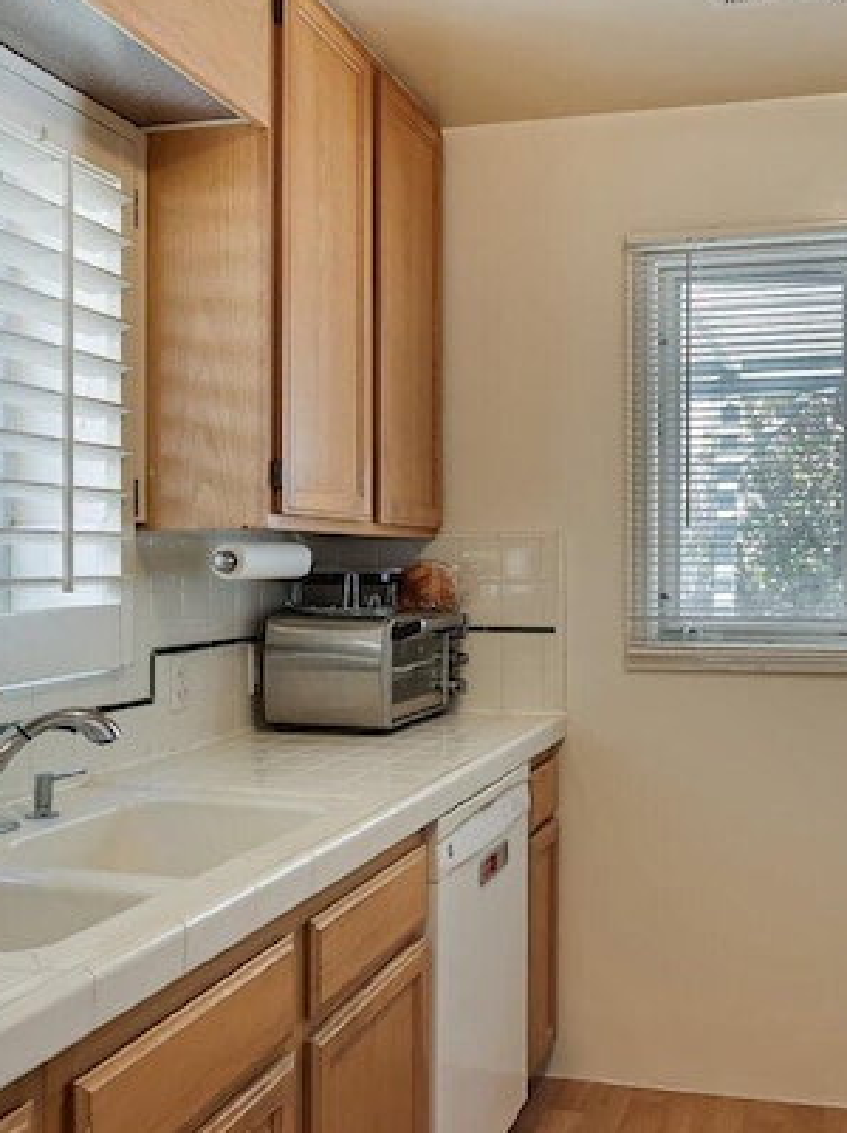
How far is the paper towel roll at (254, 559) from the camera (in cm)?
228.7
